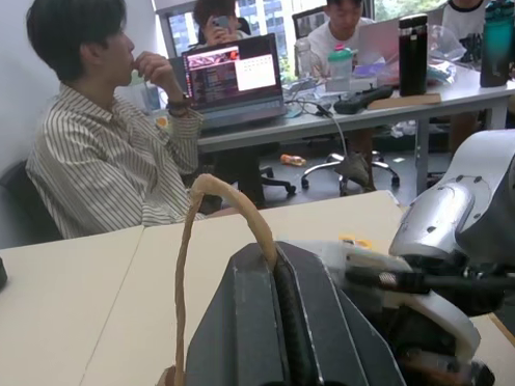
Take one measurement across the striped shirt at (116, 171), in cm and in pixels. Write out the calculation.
Physical size ≈ 36.8 cm
Edge pixels: (31, 154), (183, 186)
Size in pixels = √((183 - 31)² + (186 - 154)²) = 155 px
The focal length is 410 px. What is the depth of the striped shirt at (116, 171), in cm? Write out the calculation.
Depth = focal length × physical size / size in pixels = 410 × 36.8 / 155 = 97.3 cm
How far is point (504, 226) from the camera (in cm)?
22.6
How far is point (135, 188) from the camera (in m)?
0.95
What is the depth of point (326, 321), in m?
0.07
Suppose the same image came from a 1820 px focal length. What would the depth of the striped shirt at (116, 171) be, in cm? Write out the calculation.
Depth = focal length × physical size / size in pixels = 1820 × 36.8 / 155 = 432.1 cm
